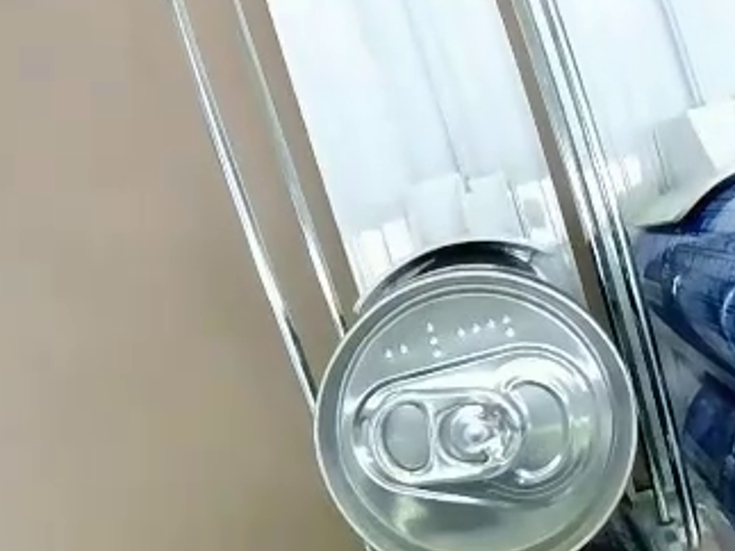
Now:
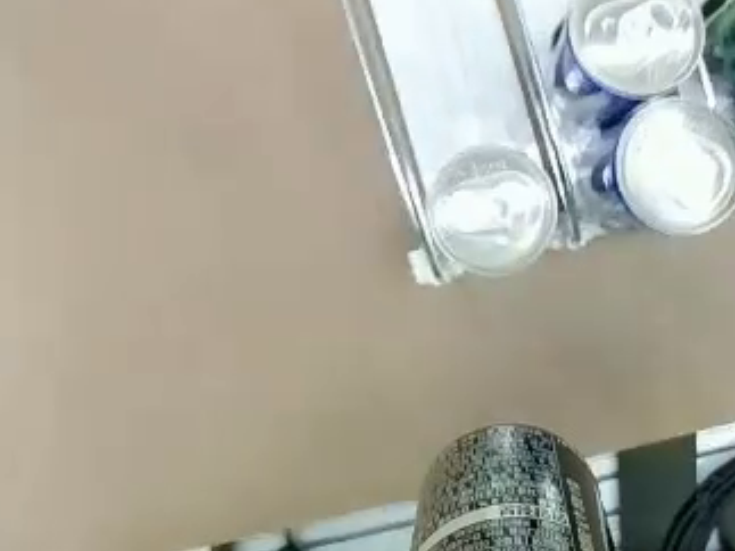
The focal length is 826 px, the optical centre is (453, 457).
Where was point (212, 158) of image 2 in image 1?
[59, 407]
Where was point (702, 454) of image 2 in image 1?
out of view
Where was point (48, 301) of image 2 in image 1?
out of view
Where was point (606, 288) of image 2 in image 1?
out of view
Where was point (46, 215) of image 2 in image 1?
out of view
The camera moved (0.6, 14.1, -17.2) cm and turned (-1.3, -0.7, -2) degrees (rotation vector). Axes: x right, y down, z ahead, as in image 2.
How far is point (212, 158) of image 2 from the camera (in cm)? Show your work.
Match in image 1: (59, 407)
Lens distortion: too large to triangulate
Depth by eye ≈ 43.3 cm
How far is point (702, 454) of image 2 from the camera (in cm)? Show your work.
Match in image 1: out of view, so can't triangulate
Depth by eye ≈ 62.1 cm
